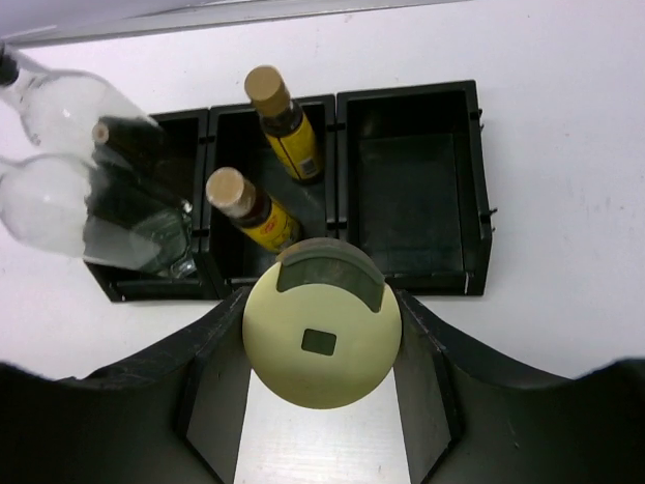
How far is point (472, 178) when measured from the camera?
13.05 inches

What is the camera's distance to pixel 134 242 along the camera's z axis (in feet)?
1.073

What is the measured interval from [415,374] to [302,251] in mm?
48

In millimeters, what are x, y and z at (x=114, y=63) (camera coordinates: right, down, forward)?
(-269, -230, 520)

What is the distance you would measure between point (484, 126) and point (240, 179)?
27.0 cm

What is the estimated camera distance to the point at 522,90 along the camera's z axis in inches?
16.34

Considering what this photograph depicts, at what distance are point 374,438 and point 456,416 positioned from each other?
13.19 inches

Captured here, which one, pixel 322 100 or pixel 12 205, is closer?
pixel 12 205

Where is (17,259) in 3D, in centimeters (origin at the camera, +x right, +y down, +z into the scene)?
(-36.6, 2.1, 48.2)

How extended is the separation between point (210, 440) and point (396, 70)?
1.432ft

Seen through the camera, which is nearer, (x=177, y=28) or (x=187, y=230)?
(x=187, y=230)

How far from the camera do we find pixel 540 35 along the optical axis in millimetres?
424

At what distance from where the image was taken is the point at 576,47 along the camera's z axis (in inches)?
16.32

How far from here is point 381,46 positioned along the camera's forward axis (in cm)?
45.6

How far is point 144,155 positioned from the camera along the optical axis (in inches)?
13.08

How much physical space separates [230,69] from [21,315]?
1.232 feet

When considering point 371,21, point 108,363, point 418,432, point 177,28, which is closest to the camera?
point 418,432

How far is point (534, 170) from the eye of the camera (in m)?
0.395

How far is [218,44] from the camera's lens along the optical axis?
1.631 ft

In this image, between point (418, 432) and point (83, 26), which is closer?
point (418, 432)

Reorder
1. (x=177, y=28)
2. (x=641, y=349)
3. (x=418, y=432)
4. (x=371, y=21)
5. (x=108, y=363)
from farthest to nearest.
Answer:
(x=177, y=28), (x=371, y=21), (x=108, y=363), (x=641, y=349), (x=418, y=432)

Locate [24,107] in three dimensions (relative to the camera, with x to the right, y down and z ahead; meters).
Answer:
(-0.183, -0.083, 0.246)

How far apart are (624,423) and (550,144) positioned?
0.429 metres
